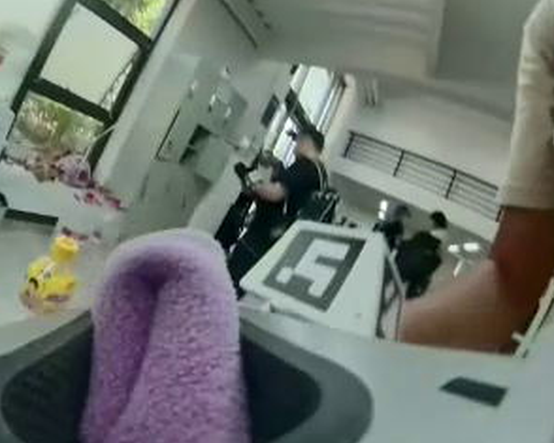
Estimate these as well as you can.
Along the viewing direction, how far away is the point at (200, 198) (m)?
The image puts the point at (200, 198) at a depth of 2.80 m.
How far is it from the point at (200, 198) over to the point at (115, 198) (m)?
The estimated distance from the point at (115, 198) to the point at (200, 198) is 0.96 m.
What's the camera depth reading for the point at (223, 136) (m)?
Seen from the camera, the point at (223, 136) lies at a depth of 2.62 m.
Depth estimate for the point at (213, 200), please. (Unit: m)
From the viewpoint of this photo, the point at (213, 200) is 3.04 m away.
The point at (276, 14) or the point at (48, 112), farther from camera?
Of the point at (276, 14) and the point at (48, 112), the one sitting further away is the point at (276, 14).
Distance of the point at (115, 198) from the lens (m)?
Relative to the camera, the point at (115, 198) sits at a depth of 1.98 m.
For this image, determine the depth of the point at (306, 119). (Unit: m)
The depth at the point at (306, 119) is 5.99 m.
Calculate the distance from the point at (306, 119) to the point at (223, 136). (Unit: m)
Taking depth into account, the point at (306, 119) and the point at (223, 136) are 3.79 m apart.
